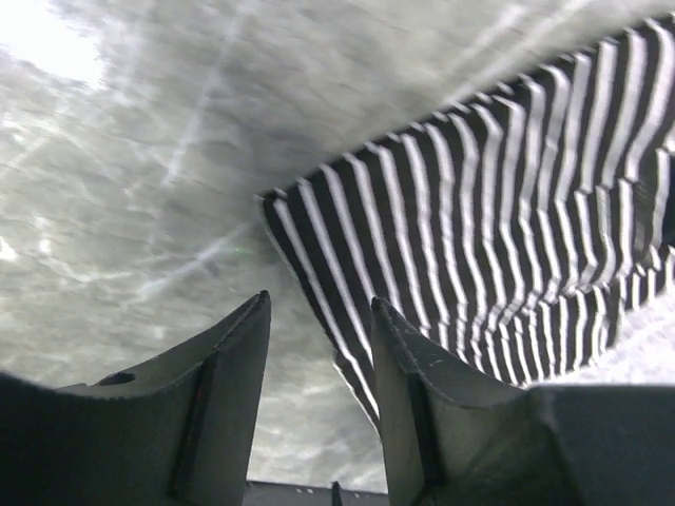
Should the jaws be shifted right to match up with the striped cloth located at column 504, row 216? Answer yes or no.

Yes

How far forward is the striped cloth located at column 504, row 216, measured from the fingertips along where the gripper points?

Approximately 58 millimeters

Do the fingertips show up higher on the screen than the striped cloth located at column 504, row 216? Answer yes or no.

No

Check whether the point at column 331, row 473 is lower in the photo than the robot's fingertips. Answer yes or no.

Yes

